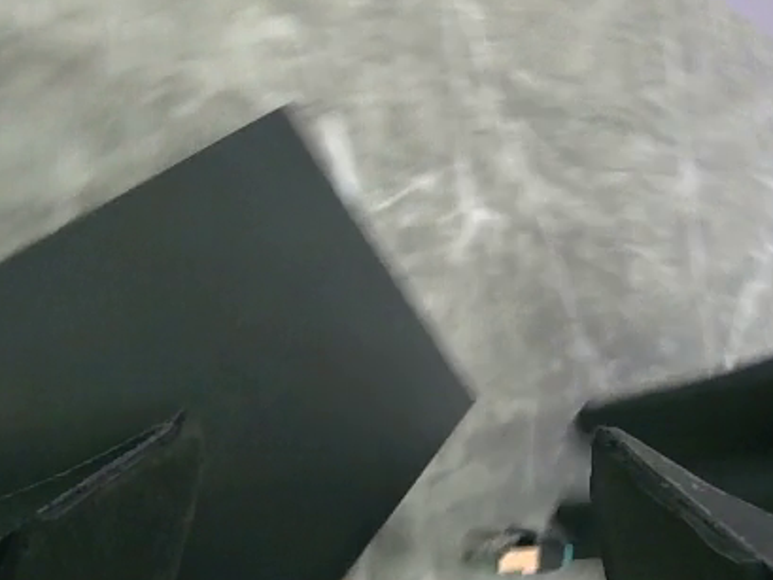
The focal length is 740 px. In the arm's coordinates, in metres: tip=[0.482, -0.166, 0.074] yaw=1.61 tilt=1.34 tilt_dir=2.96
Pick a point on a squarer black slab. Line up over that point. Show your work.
Squarer black slab: pixel (223, 295)
Spot straight below the gripper: (296, 464)
Error right in the picture ≈ -0.024 m
Error up in the picture ≈ 0.035 m
Picture right, in the arm's axes = (cos(yaw), sin(yaw)) = (cos(1.61), sin(1.61)) = (-0.039, 0.999)
Picture up, in the arm's axes = (-sin(yaw), cos(yaw)) = (-0.999, -0.039)
Move = error right · picture right + error up · picture up = -0.024 · (-0.039, 0.999) + 0.035 · (-0.999, -0.039) = (-0.034, -0.025) m
Goal = tip + move = (0.482, -0.166) + (-0.034, -0.025) = (0.448, -0.191) m
Distance to move = √((-0.034)² + (-0.025)²) = 0.042 m
Lined up before moving (within 0.02 m)? 0.042 ≥ 0.02, so no
